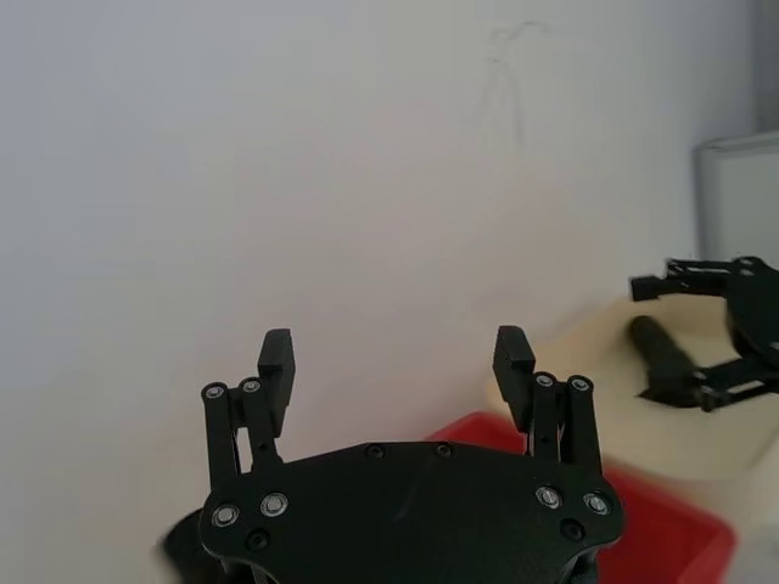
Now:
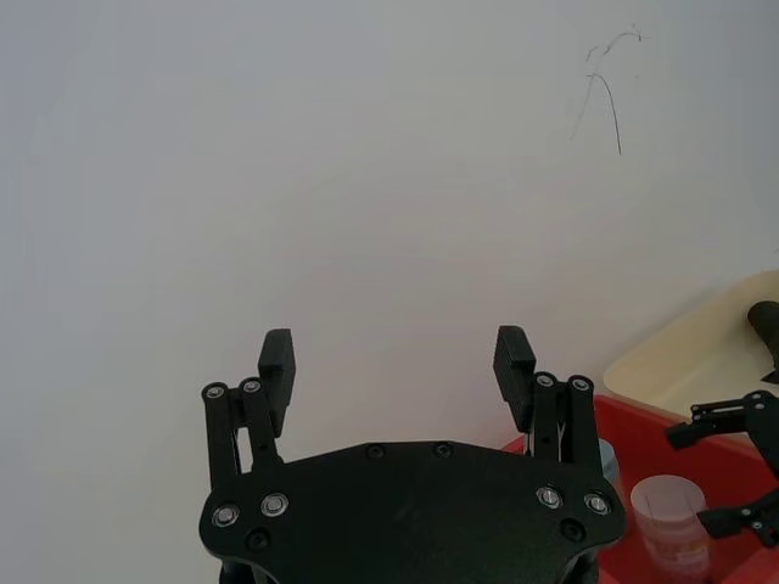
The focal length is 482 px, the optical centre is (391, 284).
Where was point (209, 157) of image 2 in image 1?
out of view
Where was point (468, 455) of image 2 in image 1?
on the gripper
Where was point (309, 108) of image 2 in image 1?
out of view
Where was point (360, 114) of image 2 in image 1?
[147, 24]
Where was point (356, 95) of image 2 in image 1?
out of view
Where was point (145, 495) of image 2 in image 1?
out of view
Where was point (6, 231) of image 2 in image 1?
out of view
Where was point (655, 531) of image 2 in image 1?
out of view
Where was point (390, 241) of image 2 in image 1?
[182, 214]
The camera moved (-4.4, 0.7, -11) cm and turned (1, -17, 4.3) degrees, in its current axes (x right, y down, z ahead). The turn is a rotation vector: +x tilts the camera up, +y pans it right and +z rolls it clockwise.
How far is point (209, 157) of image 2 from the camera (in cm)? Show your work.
Same point in image 1: out of view, so can't triangulate
Depth ≈ 40.6 cm
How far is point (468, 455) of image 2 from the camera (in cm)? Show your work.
Same point in image 1: it moves with the camera, so can't triangulate
Depth ≈ 11.4 cm
